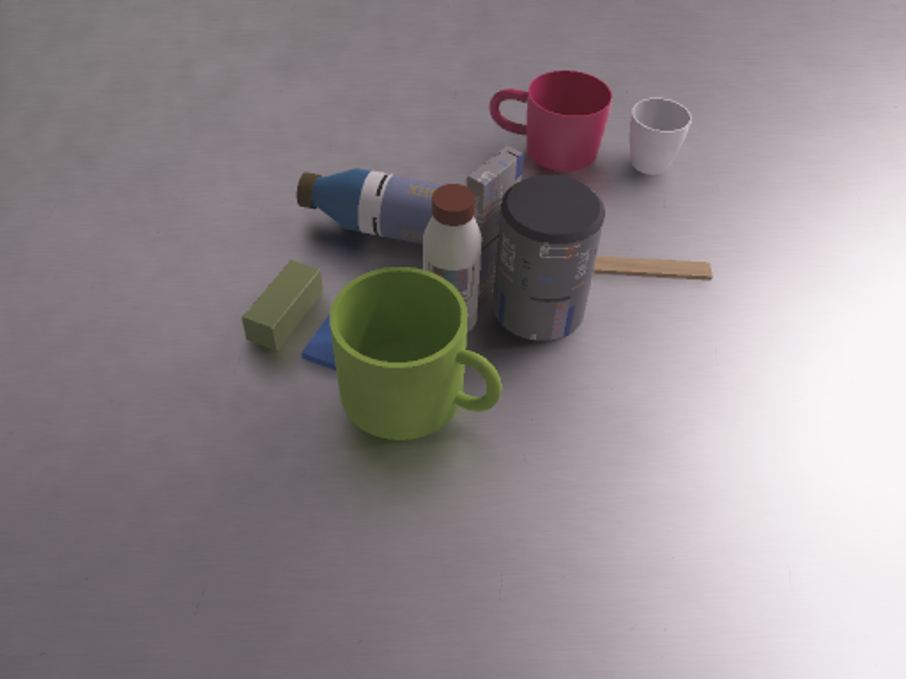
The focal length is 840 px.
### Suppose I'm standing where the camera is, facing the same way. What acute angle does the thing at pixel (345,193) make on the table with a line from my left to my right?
15 deg.

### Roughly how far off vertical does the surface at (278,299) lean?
90 deg.

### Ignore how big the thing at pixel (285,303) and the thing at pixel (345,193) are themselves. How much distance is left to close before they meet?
6.1 cm.

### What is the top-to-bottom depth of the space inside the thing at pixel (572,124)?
5.7 cm.

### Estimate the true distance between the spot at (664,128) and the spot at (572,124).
10.7 cm.

